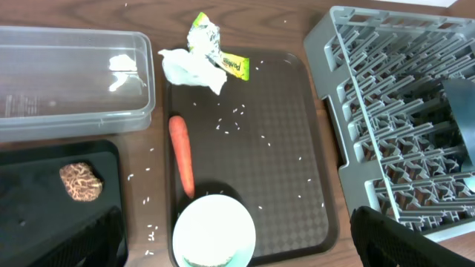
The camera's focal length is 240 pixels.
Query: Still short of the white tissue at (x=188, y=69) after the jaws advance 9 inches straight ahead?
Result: Yes.
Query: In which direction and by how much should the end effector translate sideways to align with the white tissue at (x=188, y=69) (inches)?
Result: left 3.7
